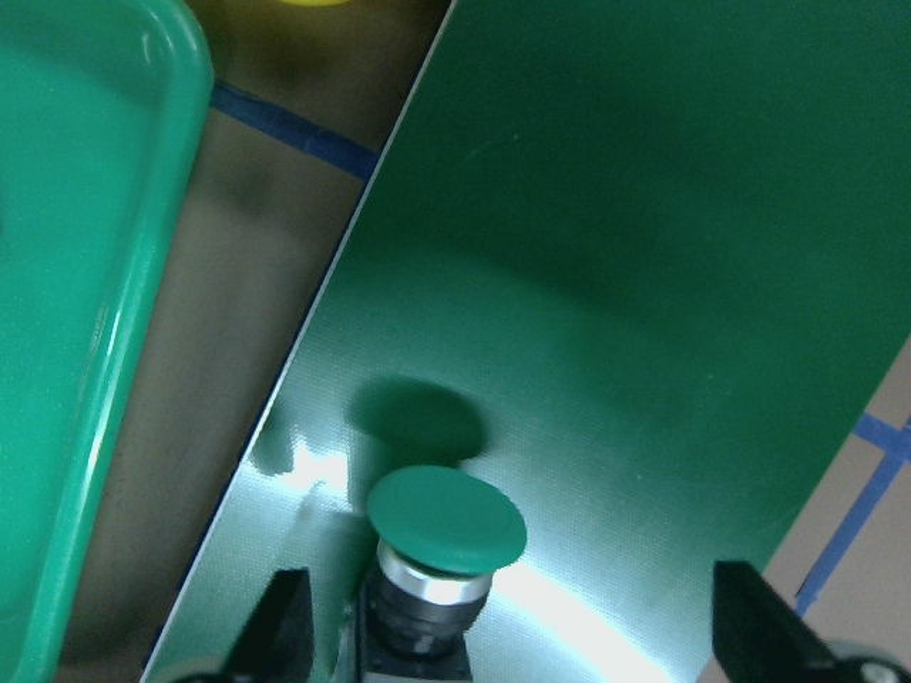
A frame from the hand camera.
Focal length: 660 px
How deep is the shallow green plastic tray at (106, 78) relative to the fingertips, in the gripper's pointing direction in centimetres? Round it. Just the number. -> 6
How far left or right of the fingertips is the shallow green plastic tray at (106, 78) in centimetres? Round it. Just the number. Positive means right. -> -12
The shallow green plastic tray at (106, 78): how far above or below the gripper axis, as the wrist camera sees it in centimetres? Round it. Just the number. Use signs: + is down. -> -13
